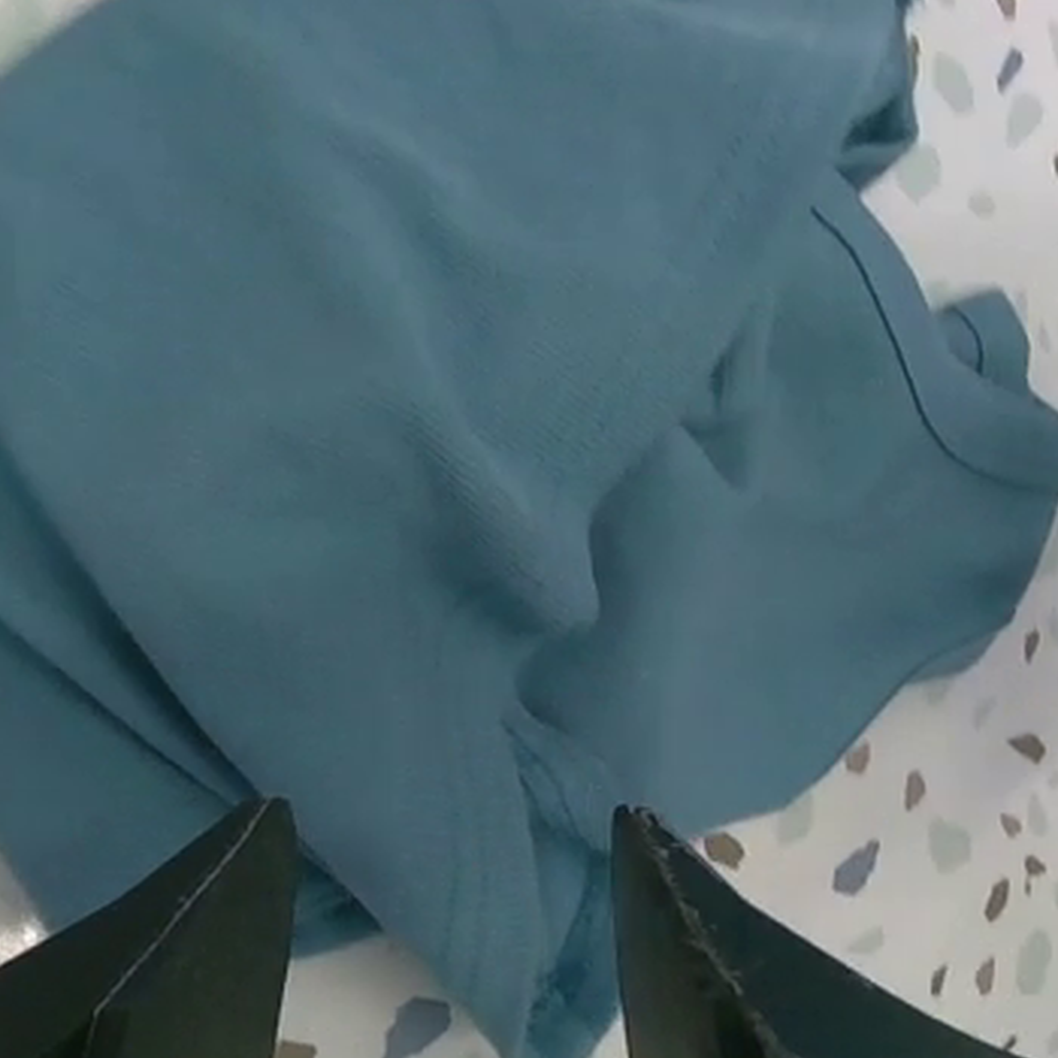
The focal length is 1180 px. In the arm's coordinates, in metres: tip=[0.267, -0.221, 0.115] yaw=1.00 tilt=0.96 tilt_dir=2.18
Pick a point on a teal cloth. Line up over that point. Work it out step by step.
Teal cloth: pixel (397, 400)
Spot straight below the gripper: (283, 775)
Gap right in the picture ≈ 0.015 m
Gap up in the picture ≈ 0.065 m
Picture right, in the arm's axes = (cos(yaw), sin(yaw)) = (cos(1.00), sin(1.00)) = (0.540, 0.841)
Picture up, in the arm's axes = (-sin(yaw), cos(yaw)) = (-0.841, 0.540)
Move = gap right * picture right + gap up * picture up = 0.015 * (0.540, 0.841) + 0.065 * (-0.841, 0.540) = (-0.047, 0.048) m
Target = tip + move = (0.267, -0.221) + (-0.047, 0.048) = (0.220, -0.173) m
Length of the move = sqrt((-0.047)^2 + 0.048^2) = 0.067 m
Lined up to begin with (within 0.02 m)? 0.067 >= 0.02, so no
